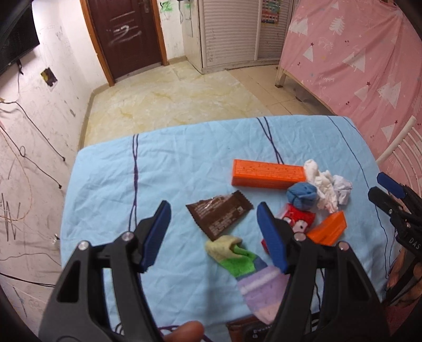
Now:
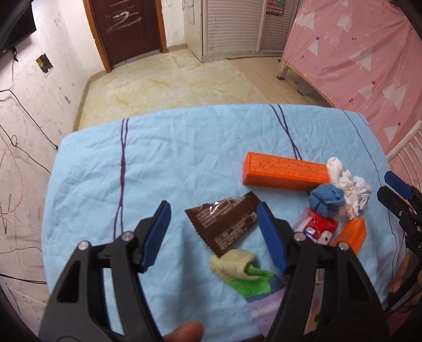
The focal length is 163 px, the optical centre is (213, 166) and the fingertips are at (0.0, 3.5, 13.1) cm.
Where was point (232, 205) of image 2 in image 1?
[222, 201]
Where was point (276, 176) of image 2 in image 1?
[257, 177]
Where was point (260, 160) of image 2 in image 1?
[244, 165]
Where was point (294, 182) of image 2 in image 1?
[274, 182]
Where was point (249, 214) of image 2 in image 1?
[236, 208]
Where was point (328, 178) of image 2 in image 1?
[304, 177]
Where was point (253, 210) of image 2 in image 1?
[239, 205]
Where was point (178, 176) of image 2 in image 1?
[180, 181]
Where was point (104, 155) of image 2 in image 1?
[118, 165]
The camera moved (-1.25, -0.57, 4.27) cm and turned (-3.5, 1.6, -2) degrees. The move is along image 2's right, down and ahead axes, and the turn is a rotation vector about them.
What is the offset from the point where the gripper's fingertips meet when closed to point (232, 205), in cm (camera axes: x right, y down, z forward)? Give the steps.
In image 1: (222, 201)
Lens distortion: small
Without the rotation = (222, 201) rotated by (3.5, -1.6, 2) degrees = (216, 191)
Disparity in x = 216 - 232 = -16 px
Pixels from centre = 216 - 213 = 3 px
Depth = (focal length · move right - pixels from centre · move ahead) / disparity = (163 · (-1.25) - 3 · 4.27) / (-16) = (-203.75 - 12.81) / (-16) = -216.56 / (-16) = 13.5 cm
Right of the camera = (x - centre x) · depth / focal length = (232 - 213) · 13.5 / 163 = 1.6 cm
Down from the camera = (y - centre y) · depth / focal length = (205 - 166) · 13.5 / 163 = 3.2 cm
From the fingertips = (right, down, depth) - fingertips = (1.6, 3.2, 13.5) - (0.0, 3.5, 13.1) = (1.6, -0.3, 0.4) cm
Would the fingertips close on that exact spot? maybe
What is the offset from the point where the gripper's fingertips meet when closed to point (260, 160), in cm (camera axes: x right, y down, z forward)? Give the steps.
In image 1: (244, 165)
Lens distortion: too large to triangulate
Depth ≈ 14.3 cm
Right of the camera ≈ 4.3 cm
Down from the camera ≈ -0.5 cm
From the fingertips = (right, down, depth) - fingertips = (4.3, -0.5, 14.3) - (0.0, 3.5, 13.1) = (4.3, -4.0, 1.2) cm
Would the fingertips close on that exact spot? no
